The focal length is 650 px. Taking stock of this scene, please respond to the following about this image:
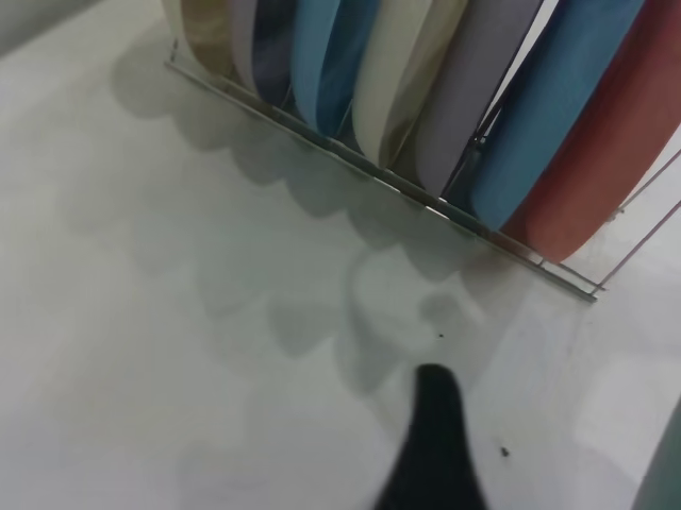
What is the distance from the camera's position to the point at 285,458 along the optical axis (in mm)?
281

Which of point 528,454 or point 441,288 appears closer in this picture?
point 528,454

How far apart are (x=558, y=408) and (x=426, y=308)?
3.41 inches

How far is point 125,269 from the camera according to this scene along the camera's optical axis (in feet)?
1.01

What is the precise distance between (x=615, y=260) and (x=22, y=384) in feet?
1.18

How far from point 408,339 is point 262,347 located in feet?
0.26

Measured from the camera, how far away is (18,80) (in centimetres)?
35.5

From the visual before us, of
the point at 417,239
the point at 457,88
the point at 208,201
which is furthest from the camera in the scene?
the point at 417,239

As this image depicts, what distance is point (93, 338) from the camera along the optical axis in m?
0.28

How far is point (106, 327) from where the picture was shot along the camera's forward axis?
0.29m

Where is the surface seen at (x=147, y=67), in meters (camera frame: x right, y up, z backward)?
(-0.121, 0.118, -0.395)

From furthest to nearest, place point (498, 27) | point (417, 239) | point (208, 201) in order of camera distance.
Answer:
point (417, 239) > point (208, 201) > point (498, 27)

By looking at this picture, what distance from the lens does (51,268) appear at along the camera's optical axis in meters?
0.30

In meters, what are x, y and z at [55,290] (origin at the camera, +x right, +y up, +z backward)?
(-0.129, -0.012, -0.291)

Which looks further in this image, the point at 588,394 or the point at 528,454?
the point at 588,394

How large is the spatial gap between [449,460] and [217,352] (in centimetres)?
12.0

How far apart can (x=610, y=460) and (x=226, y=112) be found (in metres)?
0.29

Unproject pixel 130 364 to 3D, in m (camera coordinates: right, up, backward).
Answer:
(-0.093, -0.044, -0.282)

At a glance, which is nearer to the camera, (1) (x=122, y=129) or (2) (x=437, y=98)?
(2) (x=437, y=98)

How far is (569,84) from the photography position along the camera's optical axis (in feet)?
0.90

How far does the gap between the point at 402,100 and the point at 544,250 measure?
114mm

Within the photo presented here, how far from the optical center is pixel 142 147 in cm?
35.7

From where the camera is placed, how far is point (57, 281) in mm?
294
